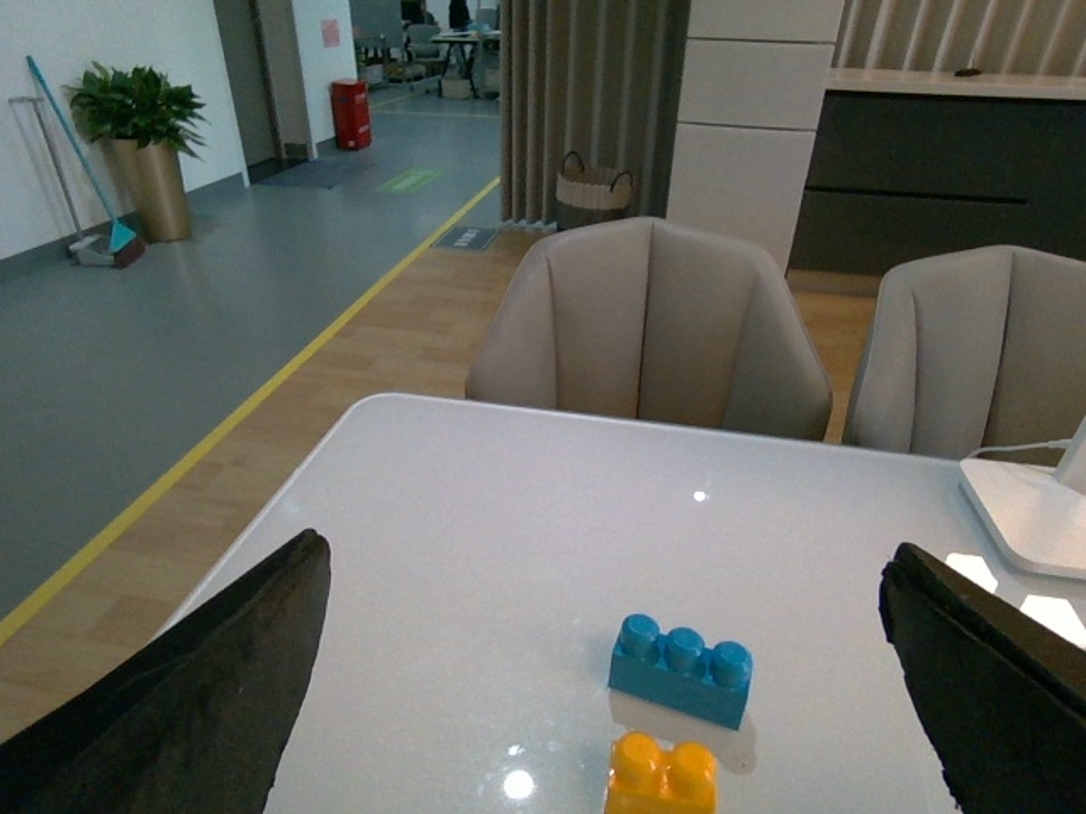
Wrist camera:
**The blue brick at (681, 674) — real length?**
91 mm

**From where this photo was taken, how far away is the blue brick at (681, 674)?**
449 mm

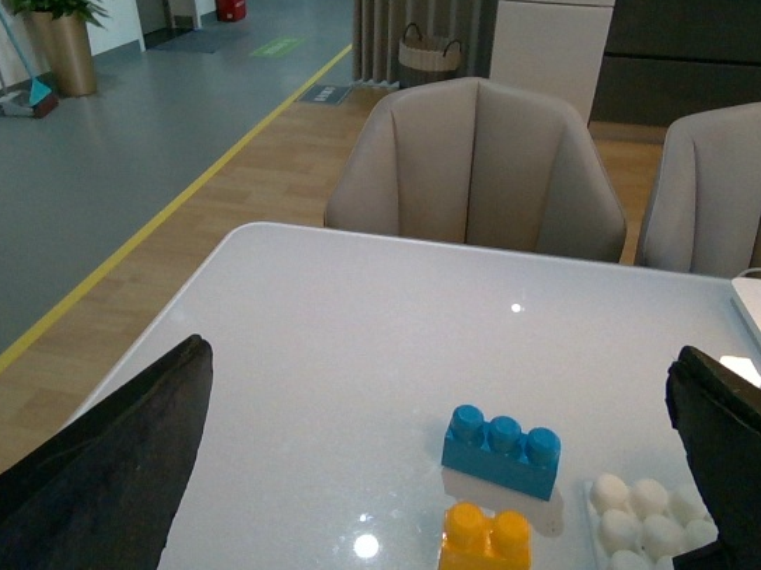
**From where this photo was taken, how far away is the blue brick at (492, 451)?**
452 mm

